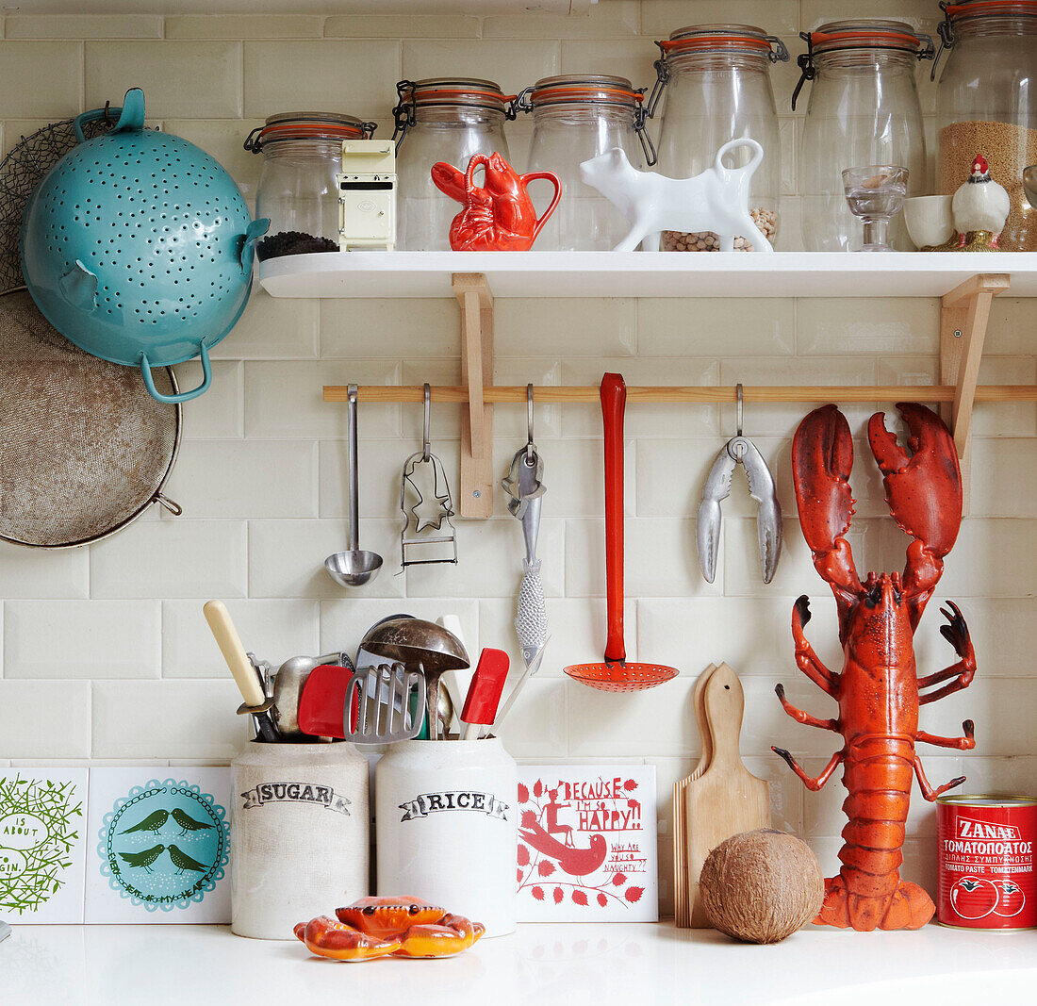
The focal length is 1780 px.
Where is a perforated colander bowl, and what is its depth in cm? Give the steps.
Pixel: (140, 248)
Edges: (96, 111), (187, 397)
Apparent size = sqrt((187 - 96)^2 + (397 - 111)^2) = 300 px
Real size: about 28.3 cm
Depth = focal length * real size / apparent size = 1780 * 28.3 / 300 = 167.9 cm
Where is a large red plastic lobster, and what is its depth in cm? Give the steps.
Pixel: (877, 651)
Edges: (877, 925), (880, 415)
Apparent size = sqrt((880 - 877)^2 + (925 - 415)^2) = 510 px
Real size: about 49.2 cm
Depth = focal length * real size / apparent size = 1780 * 49.2 / 510 = 171.7 cm
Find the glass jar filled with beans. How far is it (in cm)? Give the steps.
Pixel: (718, 115)
Edges: (715, 26), (737, 250)
Apparent size = sqrt((737 - 715)^2 + (250 - 26)^2) = 225 px
Real size: about 21.4 cm
Depth = focal length * real size / apparent size = 1780 * 21.4 / 225 = 169.3 cm
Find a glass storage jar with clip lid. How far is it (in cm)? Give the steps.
Pixel: (859, 122)
Edges: (838, 250), (873, 22)
Apparent size = sqrt((873 - 838)^2 + (250 - 22)^2) = 231 px
Real size: about 22.0 cm
Depth = focal length * real size / apparent size = 1780 * 22.0 / 231 = 169.5 cm
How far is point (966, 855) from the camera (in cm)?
170.3
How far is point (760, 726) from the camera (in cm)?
178.7
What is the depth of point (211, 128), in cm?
180.3
